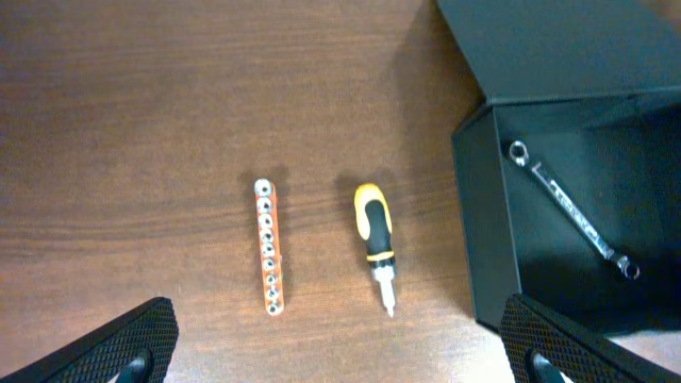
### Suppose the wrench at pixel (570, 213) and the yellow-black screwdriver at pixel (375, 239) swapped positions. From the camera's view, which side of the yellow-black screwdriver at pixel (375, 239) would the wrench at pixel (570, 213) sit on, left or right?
Left.

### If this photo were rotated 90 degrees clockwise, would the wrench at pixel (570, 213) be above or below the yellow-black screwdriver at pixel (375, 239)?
Below.

